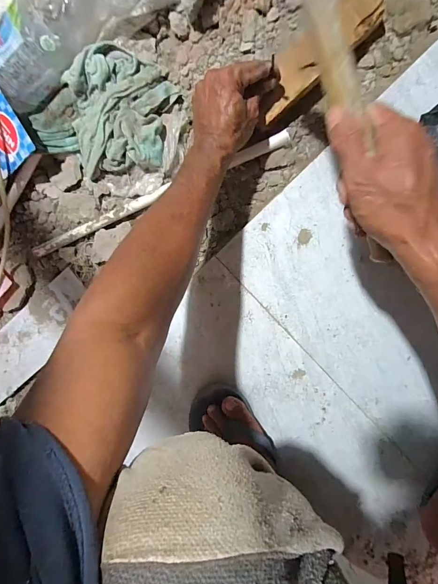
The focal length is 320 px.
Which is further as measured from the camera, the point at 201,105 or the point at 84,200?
the point at 84,200

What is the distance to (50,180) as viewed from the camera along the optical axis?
0.532 m

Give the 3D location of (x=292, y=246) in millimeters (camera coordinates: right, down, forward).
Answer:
(109, -68, 477)

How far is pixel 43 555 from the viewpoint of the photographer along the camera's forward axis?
118mm

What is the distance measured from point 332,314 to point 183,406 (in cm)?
28.1

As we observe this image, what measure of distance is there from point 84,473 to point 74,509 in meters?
0.015

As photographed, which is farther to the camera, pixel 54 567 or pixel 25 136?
pixel 25 136

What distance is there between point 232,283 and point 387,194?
285 millimetres

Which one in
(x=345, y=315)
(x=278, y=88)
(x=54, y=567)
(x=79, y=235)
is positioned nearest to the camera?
(x=54, y=567)

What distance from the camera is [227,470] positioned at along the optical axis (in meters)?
0.159

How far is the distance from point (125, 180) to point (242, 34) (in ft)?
0.906

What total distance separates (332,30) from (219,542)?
33.0 centimetres

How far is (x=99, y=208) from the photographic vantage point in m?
0.536

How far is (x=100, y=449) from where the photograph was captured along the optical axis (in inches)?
6.35

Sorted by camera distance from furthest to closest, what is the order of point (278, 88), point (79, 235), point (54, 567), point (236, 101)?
point (79, 235), point (278, 88), point (236, 101), point (54, 567)

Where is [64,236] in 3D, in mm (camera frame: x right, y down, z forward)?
(-260, -94, 537)

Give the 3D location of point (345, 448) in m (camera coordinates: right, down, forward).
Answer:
(0.203, 0.253, 0.522)

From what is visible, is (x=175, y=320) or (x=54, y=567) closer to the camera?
(x=54, y=567)

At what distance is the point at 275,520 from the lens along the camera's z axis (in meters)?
0.159

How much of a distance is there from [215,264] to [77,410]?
1.122 feet

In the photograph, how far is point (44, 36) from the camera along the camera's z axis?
1.365 ft

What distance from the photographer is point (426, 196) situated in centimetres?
23.4

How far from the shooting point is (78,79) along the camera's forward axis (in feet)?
1.452
